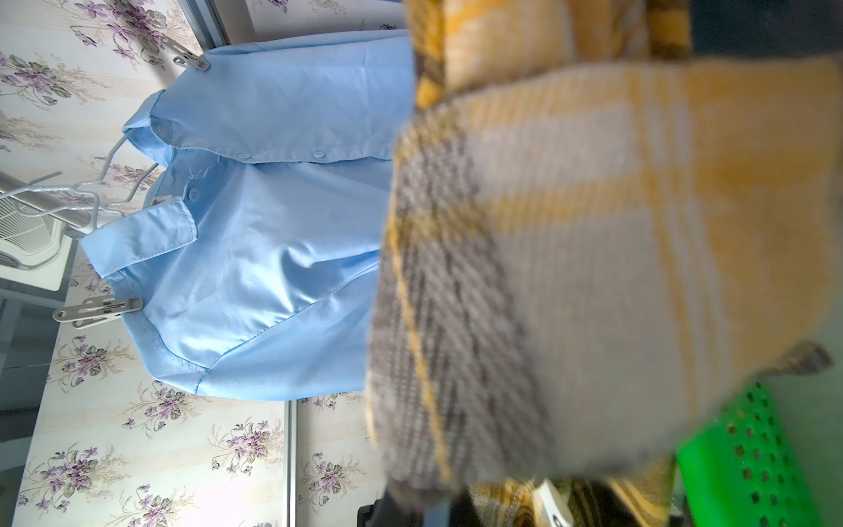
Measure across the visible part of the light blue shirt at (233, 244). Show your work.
Real size ≈ 40.1 cm
Edges: (207, 395), (270, 42)
Size in the image = √((270 − 207)² + (395 − 42)²) = 359 px
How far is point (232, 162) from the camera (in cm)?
33.9
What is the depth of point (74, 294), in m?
0.77
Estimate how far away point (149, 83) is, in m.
0.49
